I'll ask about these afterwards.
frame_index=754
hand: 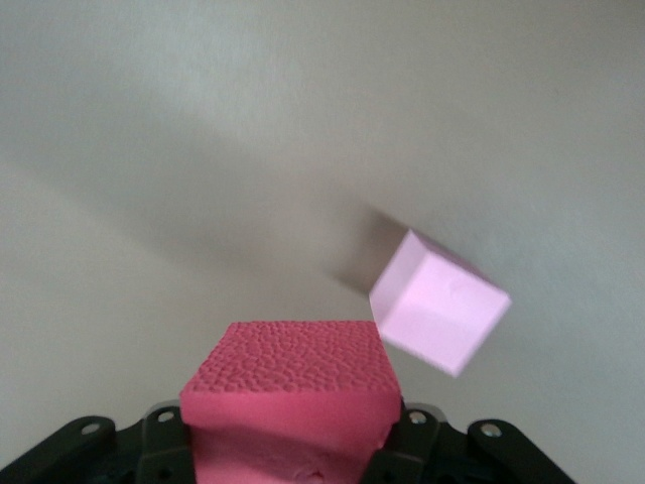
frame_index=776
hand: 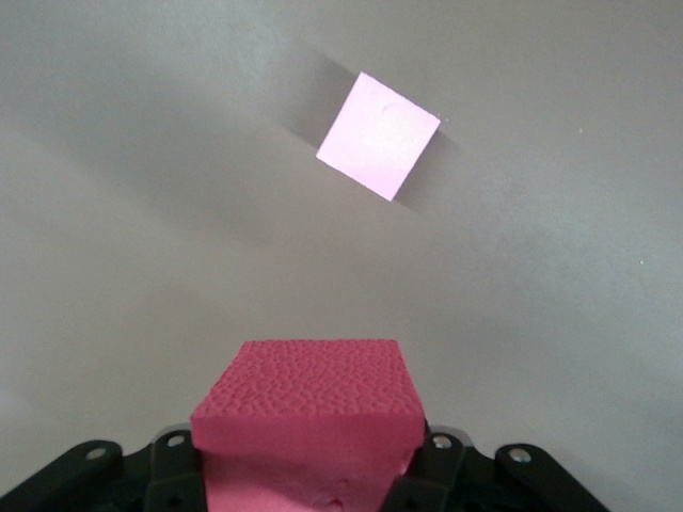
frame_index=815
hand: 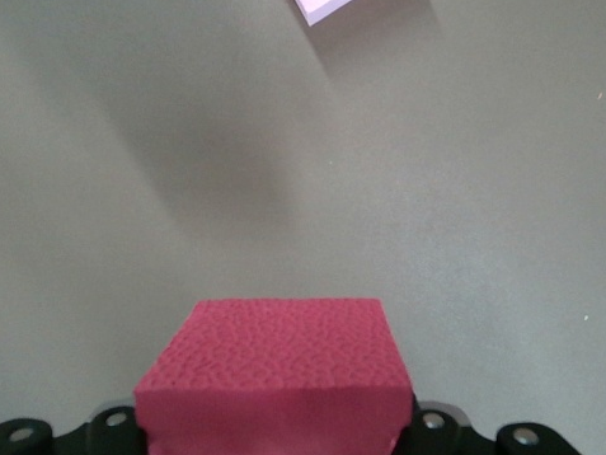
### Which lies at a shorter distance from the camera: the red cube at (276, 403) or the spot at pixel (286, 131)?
red cube at (276, 403)

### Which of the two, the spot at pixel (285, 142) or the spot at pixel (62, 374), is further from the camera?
spot at pixel (62, 374)

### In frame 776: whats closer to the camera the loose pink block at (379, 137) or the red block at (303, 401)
red block

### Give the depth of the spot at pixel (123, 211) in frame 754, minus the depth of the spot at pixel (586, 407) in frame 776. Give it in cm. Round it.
-12

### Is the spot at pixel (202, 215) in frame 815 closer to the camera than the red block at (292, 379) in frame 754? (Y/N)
N

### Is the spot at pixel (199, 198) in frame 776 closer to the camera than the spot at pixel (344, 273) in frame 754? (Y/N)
N

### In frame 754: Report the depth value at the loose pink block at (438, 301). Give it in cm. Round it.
24

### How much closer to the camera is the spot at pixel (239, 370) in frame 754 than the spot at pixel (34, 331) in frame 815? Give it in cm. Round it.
19

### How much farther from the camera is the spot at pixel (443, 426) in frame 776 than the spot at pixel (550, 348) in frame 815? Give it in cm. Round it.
12

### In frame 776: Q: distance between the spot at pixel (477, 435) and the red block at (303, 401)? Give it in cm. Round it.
37

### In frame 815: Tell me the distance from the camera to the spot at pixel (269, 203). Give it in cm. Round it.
28

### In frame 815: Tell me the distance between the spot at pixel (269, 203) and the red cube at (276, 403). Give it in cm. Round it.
18

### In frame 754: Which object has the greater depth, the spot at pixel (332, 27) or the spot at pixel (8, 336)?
spot at pixel (8, 336)

